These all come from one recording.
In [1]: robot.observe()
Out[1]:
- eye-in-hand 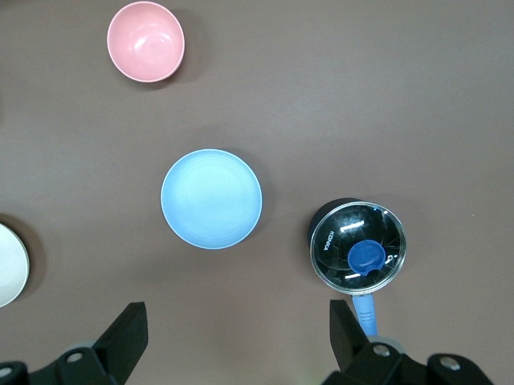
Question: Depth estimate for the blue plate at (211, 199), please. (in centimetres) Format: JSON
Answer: {"value_cm": 62.6}

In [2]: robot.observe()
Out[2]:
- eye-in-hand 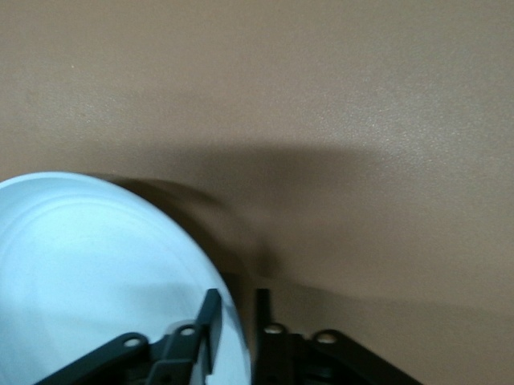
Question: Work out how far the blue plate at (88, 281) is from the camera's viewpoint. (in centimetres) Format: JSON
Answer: {"value_cm": 18.0}

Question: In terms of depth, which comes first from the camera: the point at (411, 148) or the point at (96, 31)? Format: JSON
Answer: {"value": "point at (411, 148)"}

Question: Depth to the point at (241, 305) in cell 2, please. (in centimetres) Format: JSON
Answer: {"value_cm": 17.3}

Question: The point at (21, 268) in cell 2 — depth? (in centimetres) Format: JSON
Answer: {"value_cm": 18.5}

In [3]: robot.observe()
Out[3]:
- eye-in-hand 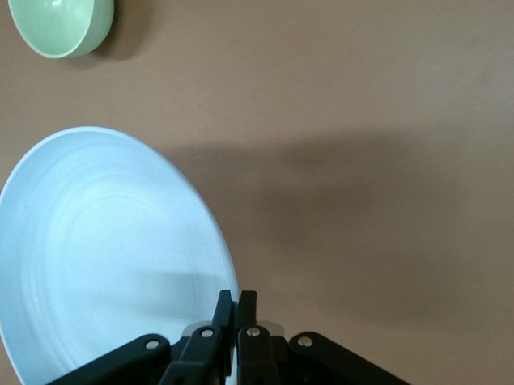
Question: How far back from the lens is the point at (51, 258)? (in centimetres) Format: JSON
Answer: {"value_cm": 20.9}

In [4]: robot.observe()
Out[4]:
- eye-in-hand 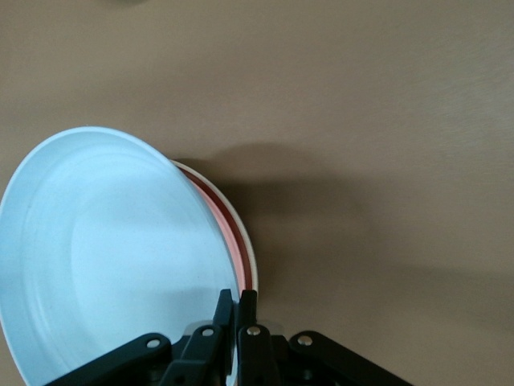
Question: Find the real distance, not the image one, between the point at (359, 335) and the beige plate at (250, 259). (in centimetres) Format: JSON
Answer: {"value_cm": 11.7}

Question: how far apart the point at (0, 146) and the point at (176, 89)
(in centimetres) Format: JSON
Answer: {"value_cm": 26.6}

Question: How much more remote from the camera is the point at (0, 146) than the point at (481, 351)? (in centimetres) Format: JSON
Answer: {"value_cm": 17.1}

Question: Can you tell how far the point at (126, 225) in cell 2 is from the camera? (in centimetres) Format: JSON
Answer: {"value_cm": 16.7}

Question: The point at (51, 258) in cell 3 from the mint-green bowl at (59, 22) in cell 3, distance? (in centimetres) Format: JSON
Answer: {"value_cm": 33.3}

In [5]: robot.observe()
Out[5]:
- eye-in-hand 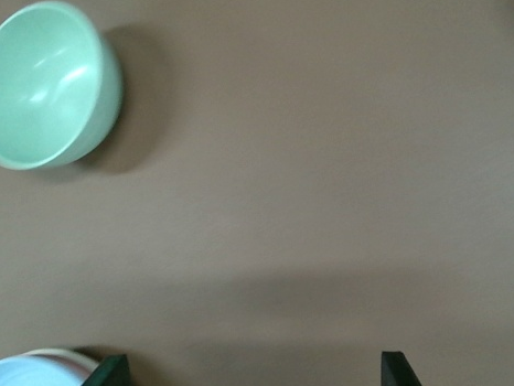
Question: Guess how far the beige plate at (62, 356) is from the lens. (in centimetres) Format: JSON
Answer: {"value_cm": 33.5}

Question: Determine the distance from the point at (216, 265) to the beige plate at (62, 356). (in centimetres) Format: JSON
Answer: {"value_cm": 14.1}

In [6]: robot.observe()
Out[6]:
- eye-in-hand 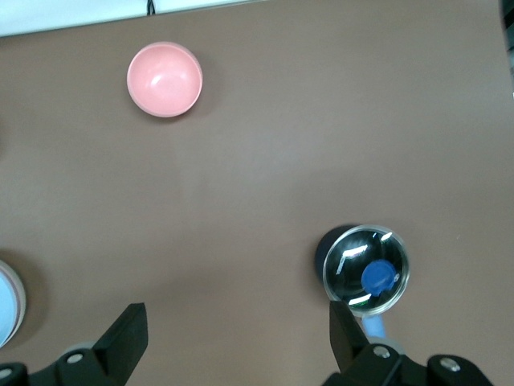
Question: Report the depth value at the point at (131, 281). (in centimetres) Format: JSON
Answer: {"value_cm": 62.8}

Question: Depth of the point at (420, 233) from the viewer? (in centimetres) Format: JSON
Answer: {"value_cm": 68.1}

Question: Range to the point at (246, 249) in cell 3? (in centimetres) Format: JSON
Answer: {"value_cm": 38.3}

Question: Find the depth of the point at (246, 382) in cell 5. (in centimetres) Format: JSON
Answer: {"value_cm": 30.7}

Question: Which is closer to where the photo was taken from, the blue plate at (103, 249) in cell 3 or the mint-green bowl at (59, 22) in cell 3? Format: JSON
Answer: {"value": "blue plate"}

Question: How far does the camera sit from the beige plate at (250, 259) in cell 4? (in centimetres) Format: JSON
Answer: {"value_cm": 18.6}

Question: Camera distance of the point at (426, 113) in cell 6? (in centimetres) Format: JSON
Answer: {"value_cm": 67.0}

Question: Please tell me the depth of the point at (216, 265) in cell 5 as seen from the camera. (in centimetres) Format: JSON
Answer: {"value_cm": 32.6}

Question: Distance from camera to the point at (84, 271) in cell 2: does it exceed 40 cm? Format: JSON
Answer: {"value": false}

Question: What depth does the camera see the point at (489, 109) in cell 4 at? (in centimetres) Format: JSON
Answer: {"value_cm": 18.6}

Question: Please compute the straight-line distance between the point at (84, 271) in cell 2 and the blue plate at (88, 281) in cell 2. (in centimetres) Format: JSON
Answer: {"value_cm": 0.7}

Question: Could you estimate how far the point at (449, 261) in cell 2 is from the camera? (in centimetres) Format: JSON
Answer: {"value_cm": 14.7}

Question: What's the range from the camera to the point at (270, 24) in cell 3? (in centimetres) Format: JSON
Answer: {"value_cm": 31.4}

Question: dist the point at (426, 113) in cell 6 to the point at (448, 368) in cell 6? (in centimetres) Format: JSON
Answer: {"value_cm": 69.4}

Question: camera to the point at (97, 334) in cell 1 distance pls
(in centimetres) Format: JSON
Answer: {"value_cm": 67.8}

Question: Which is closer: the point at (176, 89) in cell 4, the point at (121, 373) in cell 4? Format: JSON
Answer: {"value": "point at (121, 373) in cell 4"}

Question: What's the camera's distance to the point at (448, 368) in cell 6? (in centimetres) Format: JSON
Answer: {"value_cm": 9.2}

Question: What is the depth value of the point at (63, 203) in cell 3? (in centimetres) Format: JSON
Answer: {"value_cm": 19.9}

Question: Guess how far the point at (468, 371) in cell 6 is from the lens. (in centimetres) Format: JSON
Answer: {"value_cm": 9.1}

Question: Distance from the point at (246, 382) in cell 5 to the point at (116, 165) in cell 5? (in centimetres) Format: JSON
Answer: {"value_cm": 20.5}

